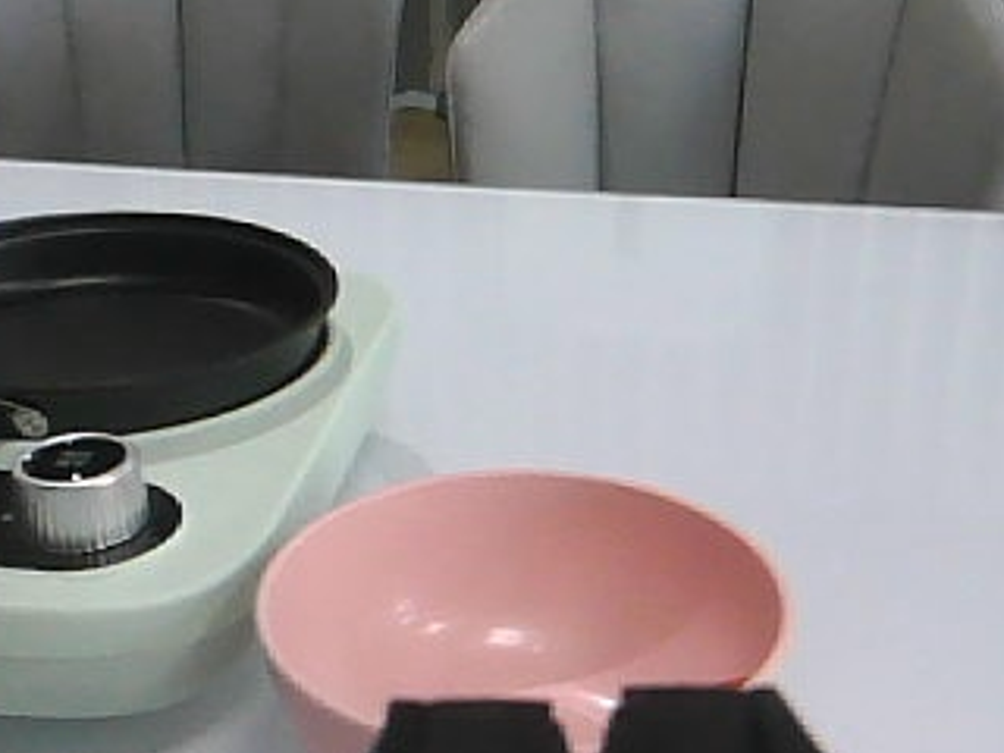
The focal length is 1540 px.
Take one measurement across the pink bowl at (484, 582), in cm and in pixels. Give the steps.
Real size ≈ 12.9 cm
Edges: (263, 639), (786, 611)
Size in pixels = √((786 - 263)² + (639 - 611)²) = 524 px
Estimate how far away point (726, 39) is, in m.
1.344
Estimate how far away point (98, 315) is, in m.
0.558
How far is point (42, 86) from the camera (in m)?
1.718
